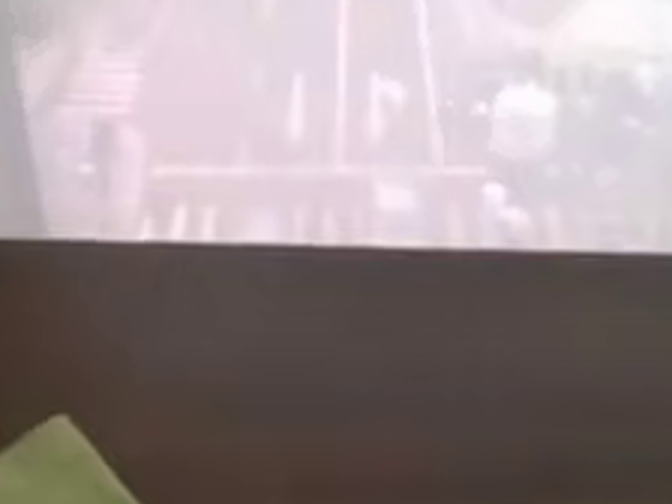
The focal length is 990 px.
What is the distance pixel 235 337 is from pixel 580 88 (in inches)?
11.54

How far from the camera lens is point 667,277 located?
1.226ft

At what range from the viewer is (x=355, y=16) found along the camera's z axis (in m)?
0.537

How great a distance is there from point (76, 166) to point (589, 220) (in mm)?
298

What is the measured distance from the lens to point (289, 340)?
0.338m

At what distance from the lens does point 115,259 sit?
0.378 metres

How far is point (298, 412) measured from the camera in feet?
1.015

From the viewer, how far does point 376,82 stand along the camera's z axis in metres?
0.557

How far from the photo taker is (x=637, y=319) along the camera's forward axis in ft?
1.161

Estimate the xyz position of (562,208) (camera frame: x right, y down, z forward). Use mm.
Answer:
(124, -23, 597)

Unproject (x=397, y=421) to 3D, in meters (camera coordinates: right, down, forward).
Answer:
(0.018, 0.052, 0.309)

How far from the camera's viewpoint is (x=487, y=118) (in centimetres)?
56.8

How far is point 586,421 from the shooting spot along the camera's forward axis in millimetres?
312

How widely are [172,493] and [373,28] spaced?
1.072 feet

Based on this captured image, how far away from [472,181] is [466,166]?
1.1cm

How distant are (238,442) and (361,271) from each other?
0.096 m

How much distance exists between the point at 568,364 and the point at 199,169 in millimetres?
309

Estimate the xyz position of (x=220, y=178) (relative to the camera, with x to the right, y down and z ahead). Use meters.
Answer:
(-0.070, -0.043, 0.591)
